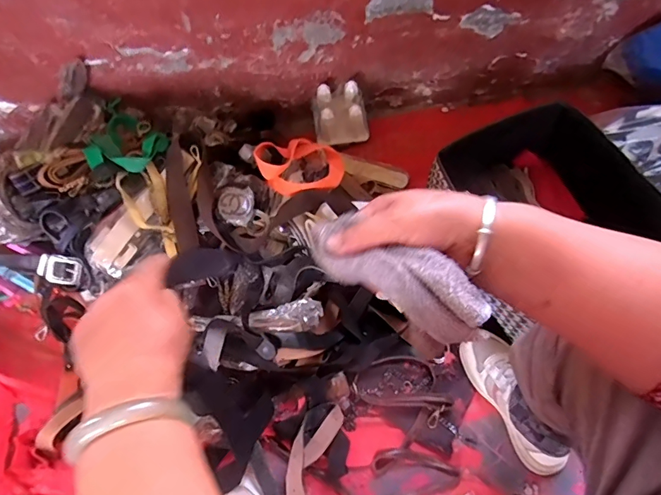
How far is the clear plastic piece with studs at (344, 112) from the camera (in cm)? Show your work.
Edge pixels: (348, 81), (347, 144)
True size ~ 14.4 cm
Apparent size = sqrt((348 - 347)**2 + (144 - 81)**2) = 63 px
Focal length ~ 440 px
Distance = focal length * true size / apparent size = 440 * 14.4 / 63 = 100.6 cm
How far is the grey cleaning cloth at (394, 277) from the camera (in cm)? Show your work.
Edge pixels: (314, 224), (483, 323)
True size ~ 13.8 cm
Apparent size = sqrt((483 - 314)**2 + (323 - 224)**2) = 196 px
Distance = focal length * true size / apparent size = 440 * 13.8 / 196 = 31.0 cm
